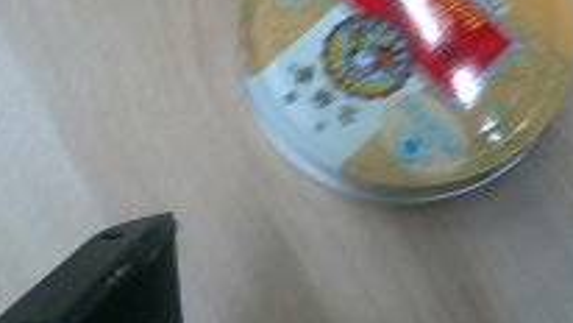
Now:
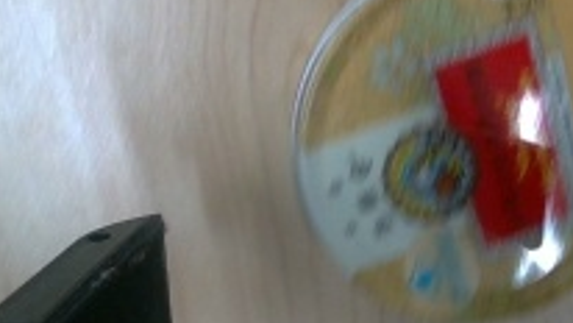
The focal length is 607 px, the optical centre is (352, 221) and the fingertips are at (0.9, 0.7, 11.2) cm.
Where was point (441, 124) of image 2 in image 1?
[355, 15]
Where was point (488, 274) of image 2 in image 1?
[467, 120]
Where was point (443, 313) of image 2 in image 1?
[446, 169]
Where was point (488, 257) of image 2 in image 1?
[458, 106]
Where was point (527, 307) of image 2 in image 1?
[523, 134]
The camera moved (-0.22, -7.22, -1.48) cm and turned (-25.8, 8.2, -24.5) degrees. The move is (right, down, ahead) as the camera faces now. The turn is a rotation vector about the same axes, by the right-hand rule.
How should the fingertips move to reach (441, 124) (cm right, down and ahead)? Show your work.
Same point in image 1: (355, 15)
Lens distortion: small
Without the rotation = (355, 15) rotated by (25.8, -8.2, 24.5) degrees = (440, -357)
Disparity in y = -357 - 124 = -481 px
Pixels from centre = -357 - 221 = -578 px
Depth = (focal length * move down - pixels from centre * move ahead) / disparity = (607 * (-7.22) - (-578) * (-1.48)) / (-481) = (-4382.54 - 855.44) / (-481) = -5237.98 / (-481) = 10.9 cm
Right of the camera = (x - centre x) * depth / focal length = (441 - 352) * 10.9 / 607 = 1.6 cm
Down from the camera = (y - centre y) * depth / focal length = (124 - 221) * 10.9 / 607 = -1.7 cm
From the fingertips = (right, down, depth) - fingertips = (1.6, -1.7, 10.9) - (0.9, 0.7, 11.2) = (0.7, -2.4, -0.3) cm
Between the fingers? no
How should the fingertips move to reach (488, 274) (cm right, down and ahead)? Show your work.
Same point in image 1: (467, 120)
Lens distortion: small
Without the rotation = (467, 120) rotated by (25.8, -8.2, 24.5) degrees = (493, -139)
Disparity in y = -139 - 274 = -413 px
Pixels from centre = -139 - 221 = -360 px
Depth = (focal length * move down - pixels from centre * move ahead) / disparity = (607 * (-7.22) - (-360) * (-1.48)) / (-413) = (-4382.54 - 532.8) / (-413) = -4915.34 / (-413) = 11.9 cm
Right of the camera = (x - centre x) * depth / focal length = (488 - 352) * 11.9 / 607 = 2.7 cm
Down from the camera = (y - centre y) * depth / focal length = (274 - 221) * 11.9 / 607 = 1.0 cm
From the fingertips = (right, down, depth) - fingertips = (2.7, 1.0, 11.9) - (0.9, 0.7, 11.2) = (1.8, 0.3, 0.7) cm
Between the fingers? maybe
